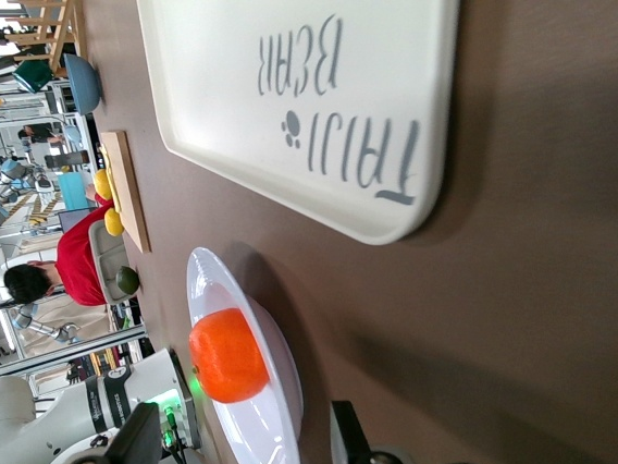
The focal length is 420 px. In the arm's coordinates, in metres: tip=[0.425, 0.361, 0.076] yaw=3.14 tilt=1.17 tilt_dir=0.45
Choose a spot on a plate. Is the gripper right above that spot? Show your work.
Plate: pixel (270, 436)
Where the gripper would land: (397, 356)
Offset right in the image ≈ -0.106 m
Offset up in the image ≈ -0.171 m
Image right, in the arm's axes = (cos(yaw), sin(yaw)) = (cos(3.14), sin(3.14)) = (-1.000, 0.002)
Image up, in the arm's axes = (-sin(yaw), cos(yaw)) = (-0.002, -1.000)
Move = offset right * image right + offset up * image up = -0.106 * (-1.000, 0.002) + (-0.171) * (-0.002, -1.000) = (0.106, 0.171) m
Goal = tip + move = (0.425, 0.361) + (0.106, 0.171) = (0.531, 0.532) m
Length of the move = sqrt(0.106^2 + 0.171^2) = 0.201 m
Lined up (within 0.02 m)? 0.201 >= 0.02, so no
